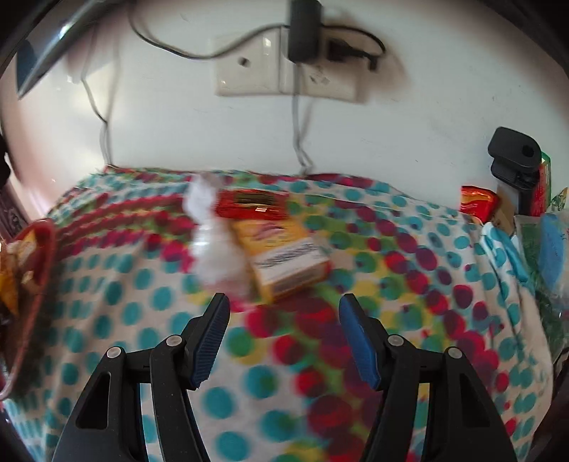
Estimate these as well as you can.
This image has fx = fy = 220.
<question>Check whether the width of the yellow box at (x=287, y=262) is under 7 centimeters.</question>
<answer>Yes</answer>
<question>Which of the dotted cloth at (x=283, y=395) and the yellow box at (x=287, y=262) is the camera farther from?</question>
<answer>The yellow box</answer>
